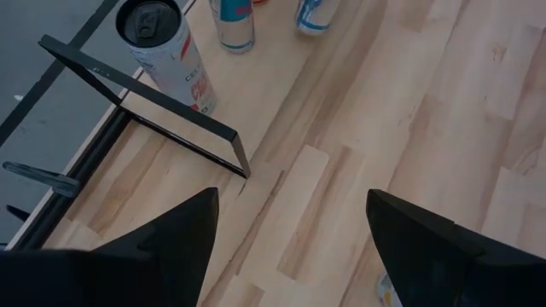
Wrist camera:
Is it more than 24 cm from the camera to pixel column 360, row 47? (yes/no)
Answer: yes
Is it more than 37 cm from the camera to pixel column 78, row 67? (yes/no)
Answer: no
Is it more than 10 cm from the camera to pixel column 407, row 225? (yes/no)
Answer: no
